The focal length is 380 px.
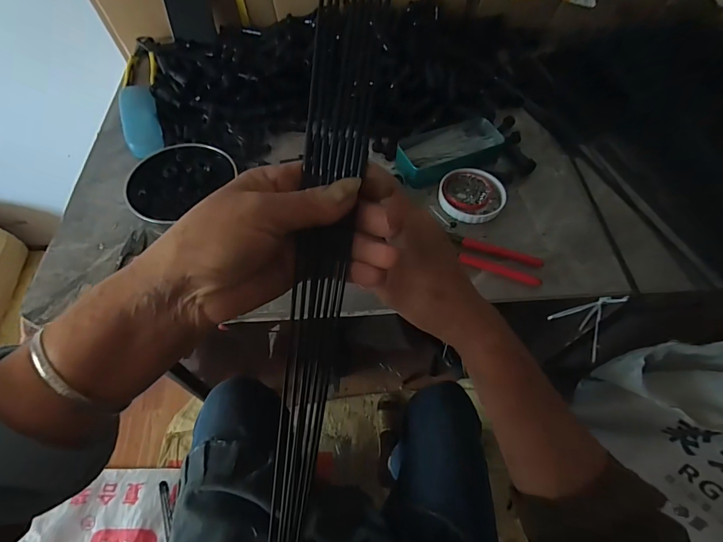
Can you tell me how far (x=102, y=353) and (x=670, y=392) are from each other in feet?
3.398

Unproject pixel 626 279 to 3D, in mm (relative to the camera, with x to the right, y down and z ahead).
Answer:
(326, 10, 470)

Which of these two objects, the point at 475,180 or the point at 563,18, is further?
the point at 563,18

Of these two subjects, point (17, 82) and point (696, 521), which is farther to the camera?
point (17, 82)

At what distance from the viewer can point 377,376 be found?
3.932 feet

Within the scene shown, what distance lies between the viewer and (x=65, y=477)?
20.3 cm

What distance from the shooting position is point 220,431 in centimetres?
54.9

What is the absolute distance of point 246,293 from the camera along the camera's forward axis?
213 millimetres

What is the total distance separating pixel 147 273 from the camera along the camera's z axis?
0.615ft

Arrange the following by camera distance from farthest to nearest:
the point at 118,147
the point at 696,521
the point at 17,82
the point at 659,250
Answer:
1. the point at 17,82
2. the point at 696,521
3. the point at 118,147
4. the point at 659,250

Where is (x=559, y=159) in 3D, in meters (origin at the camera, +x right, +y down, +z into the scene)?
(0.313, -0.177, 0.604)

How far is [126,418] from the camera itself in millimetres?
1111

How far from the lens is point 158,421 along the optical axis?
1.138m

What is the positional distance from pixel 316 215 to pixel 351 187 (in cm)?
2.5

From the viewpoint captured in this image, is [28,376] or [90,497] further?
[90,497]

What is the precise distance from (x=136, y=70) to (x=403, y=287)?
2.436 ft

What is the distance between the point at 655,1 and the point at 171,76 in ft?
3.433

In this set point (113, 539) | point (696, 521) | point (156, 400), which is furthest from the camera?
point (156, 400)

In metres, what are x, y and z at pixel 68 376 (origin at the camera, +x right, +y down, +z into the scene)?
(-0.142, 0.051, 0.184)

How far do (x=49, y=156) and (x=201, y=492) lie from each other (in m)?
1.467

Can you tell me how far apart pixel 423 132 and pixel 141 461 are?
1139 millimetres

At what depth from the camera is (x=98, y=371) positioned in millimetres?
188

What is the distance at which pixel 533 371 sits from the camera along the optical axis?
0.285 meters
